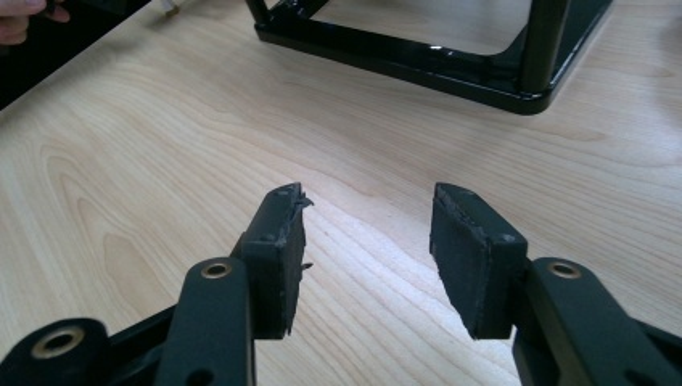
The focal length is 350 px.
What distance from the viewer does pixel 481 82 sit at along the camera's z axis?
0.704 ft

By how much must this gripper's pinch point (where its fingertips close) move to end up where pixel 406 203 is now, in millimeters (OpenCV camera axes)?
(28, 0, 86)

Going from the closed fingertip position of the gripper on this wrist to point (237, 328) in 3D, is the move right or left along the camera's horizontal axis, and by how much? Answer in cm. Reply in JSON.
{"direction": "left", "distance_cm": 2.5}

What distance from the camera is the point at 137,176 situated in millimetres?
279

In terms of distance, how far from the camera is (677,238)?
15.1cm

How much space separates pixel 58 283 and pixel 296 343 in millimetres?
185

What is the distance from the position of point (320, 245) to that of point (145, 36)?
38.9cm

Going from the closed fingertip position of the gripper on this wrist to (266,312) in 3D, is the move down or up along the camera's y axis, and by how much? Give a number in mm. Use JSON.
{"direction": "down", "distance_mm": 19}

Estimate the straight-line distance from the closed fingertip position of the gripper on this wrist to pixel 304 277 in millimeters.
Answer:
91

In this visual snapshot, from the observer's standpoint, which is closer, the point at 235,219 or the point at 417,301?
the point at 417,301

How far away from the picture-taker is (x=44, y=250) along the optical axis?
0.859ft

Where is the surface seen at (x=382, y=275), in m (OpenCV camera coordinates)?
(0.021, 0.042, 0.178)

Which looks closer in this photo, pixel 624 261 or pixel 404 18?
pixel 624 261

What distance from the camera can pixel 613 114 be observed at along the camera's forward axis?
0.629 ft

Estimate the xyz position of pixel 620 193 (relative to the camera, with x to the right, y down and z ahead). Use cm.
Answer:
(13.5, 0.1, 16.8)

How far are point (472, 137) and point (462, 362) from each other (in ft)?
0.411

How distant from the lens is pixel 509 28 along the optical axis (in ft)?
0.831

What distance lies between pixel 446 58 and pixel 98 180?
29.0 centimetres

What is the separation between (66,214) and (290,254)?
0.287 m

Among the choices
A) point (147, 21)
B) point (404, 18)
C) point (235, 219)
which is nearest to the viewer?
point (235, 219)

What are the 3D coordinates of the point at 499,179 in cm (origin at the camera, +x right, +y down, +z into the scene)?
(8.7, -0.7, 19.0)

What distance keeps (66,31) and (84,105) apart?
0.191 m

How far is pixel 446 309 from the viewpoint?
16.1 cm

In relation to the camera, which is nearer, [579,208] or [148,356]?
[148,356]

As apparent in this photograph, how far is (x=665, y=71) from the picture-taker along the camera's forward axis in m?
0.198

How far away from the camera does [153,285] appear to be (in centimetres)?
21.5

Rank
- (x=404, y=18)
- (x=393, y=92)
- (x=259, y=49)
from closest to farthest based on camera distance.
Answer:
(x=393, y=92)
(x=404, y=18)
(x=259, y=49)
